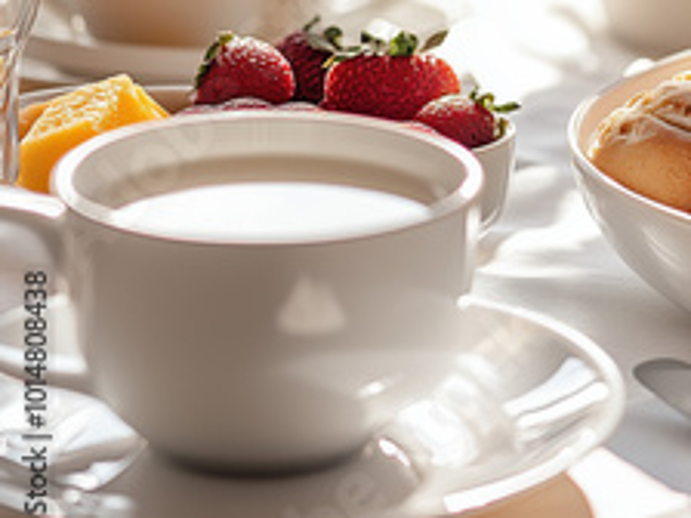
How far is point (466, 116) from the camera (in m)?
0.972
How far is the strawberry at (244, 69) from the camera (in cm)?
99.1
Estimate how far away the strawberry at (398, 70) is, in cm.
98.8
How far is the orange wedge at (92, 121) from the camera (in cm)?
100.0
